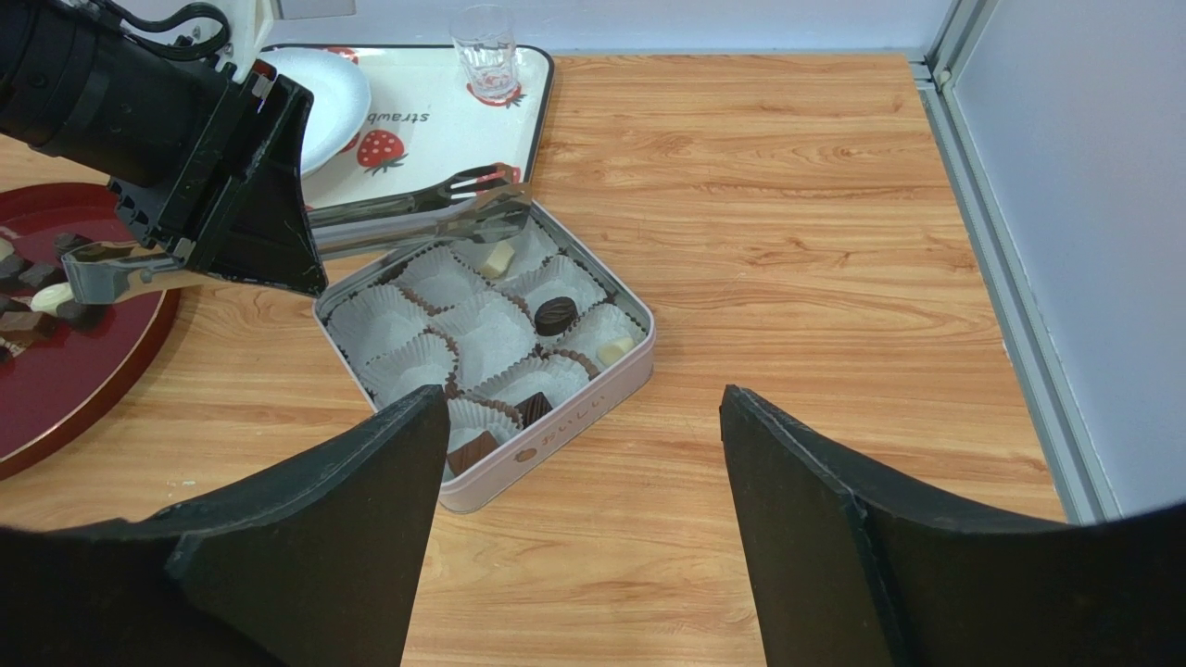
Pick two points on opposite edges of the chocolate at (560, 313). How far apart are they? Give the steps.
Actual size ~ 3.4 cm
Endpoints: (535, 326), (575, 306)
Size in the image = sqrt((575 - 535)**2 + (326 - 306)**2) = 45 px
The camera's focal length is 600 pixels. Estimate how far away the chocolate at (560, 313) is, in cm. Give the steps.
Depth = focal length * actual size / size in the image = 600 * 3.4 / 45 = 45.3 cm
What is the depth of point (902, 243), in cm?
49.4
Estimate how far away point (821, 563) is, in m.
0.08
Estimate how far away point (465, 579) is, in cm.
37.1
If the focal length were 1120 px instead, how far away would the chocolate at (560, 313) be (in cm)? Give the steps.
Depth = focal length * actual size / size in the image = 1120 * 3.4 / 45 = 84.6 cm
